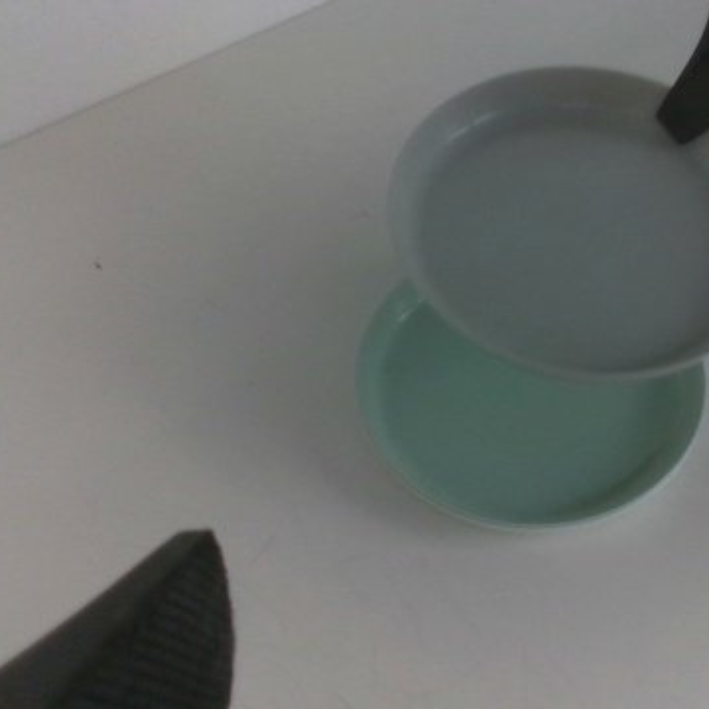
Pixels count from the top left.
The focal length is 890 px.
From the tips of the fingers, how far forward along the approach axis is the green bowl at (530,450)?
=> Still 0.313 m.
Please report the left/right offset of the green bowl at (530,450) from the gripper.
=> I'd say 0.023 m to the right.
